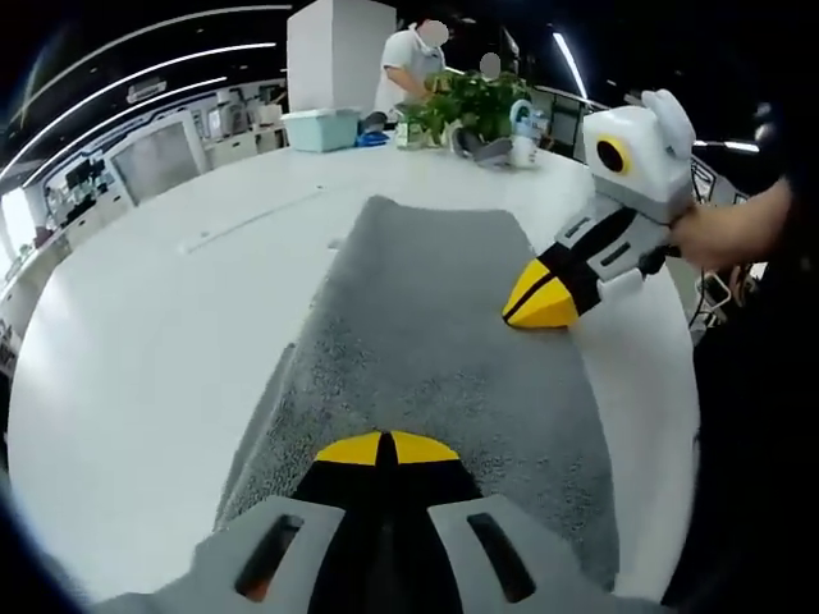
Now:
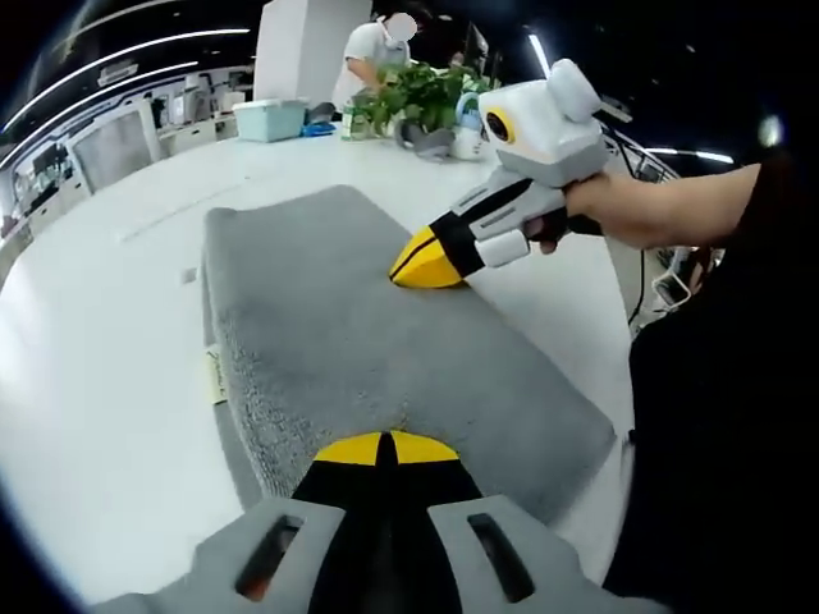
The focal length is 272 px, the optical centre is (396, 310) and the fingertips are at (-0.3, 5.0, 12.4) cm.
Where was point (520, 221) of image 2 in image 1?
[638, 259]
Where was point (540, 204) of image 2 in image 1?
[652, 240]
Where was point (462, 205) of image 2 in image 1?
[569, 236]
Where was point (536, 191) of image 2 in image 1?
[645, 226]
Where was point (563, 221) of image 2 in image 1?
[663, 252]
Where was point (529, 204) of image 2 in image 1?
[641, 239]
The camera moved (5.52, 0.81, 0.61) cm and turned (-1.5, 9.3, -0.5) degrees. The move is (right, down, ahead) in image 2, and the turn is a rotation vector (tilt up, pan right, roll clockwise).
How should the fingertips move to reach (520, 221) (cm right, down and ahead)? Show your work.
Match in image 1: (638, 259)
Lens distortion: too large to triangulate
Depth by eye ≈ 14.4 cm
Right of the camera ≈ 7.4 cm
Down from the camera ≈ -5.3 cm
Offset = (right, down, depth) − fingertips = (7.4, -5.3, 14.4) − (-0.3, 5.0, 12.4) = (7.7, -10.3, 2.0) cm
Would closing now pinch that exact spot? no
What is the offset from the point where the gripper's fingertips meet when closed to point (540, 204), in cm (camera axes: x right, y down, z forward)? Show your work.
Match in image 1: (652, 240)
Lens distortion: too large to triangulate
Depth by eye ≈ 14.0 cm
Right of the camera ≈ 8.9 cm
Down from the camera ≈ -6.5 cm
Offset = (right, down, depth) − fingertips = (8.9, -6.5, 14.0) − (-0.3, 5.0, 12.4) = (9.2, -11.5, 1.6) cm
Would closing now pinch that exact spot? no
